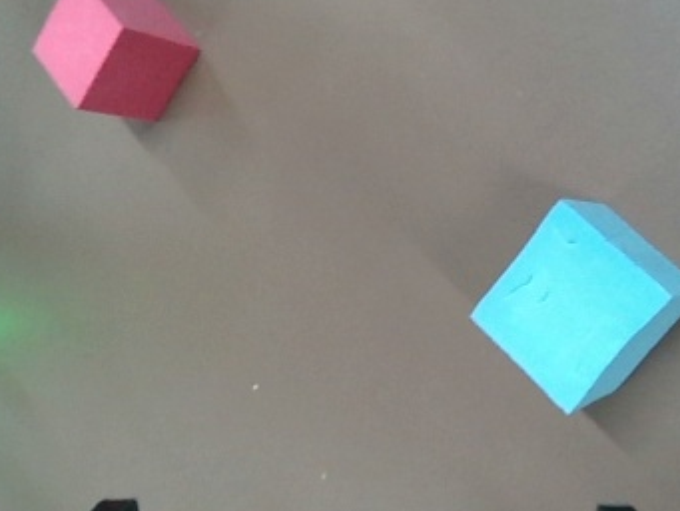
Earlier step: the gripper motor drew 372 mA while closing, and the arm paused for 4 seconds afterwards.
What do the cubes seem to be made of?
Foam
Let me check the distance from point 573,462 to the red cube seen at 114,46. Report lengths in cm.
about 33.8 cm
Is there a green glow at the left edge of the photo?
Yes, a faint green glow shows at the left edge.
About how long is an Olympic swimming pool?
50 metres
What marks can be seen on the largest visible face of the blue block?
It has a few small dents or nicks in its surface.
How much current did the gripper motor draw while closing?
372 mA
